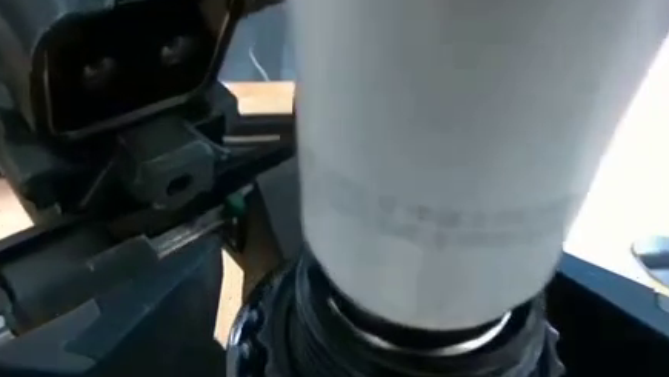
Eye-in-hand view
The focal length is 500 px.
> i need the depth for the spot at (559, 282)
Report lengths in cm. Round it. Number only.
8
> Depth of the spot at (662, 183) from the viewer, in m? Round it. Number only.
0.60
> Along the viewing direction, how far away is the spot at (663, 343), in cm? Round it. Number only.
6
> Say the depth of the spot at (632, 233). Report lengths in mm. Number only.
516
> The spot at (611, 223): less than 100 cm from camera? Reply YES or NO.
YES
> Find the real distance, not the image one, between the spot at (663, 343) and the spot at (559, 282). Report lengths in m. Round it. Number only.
0.02
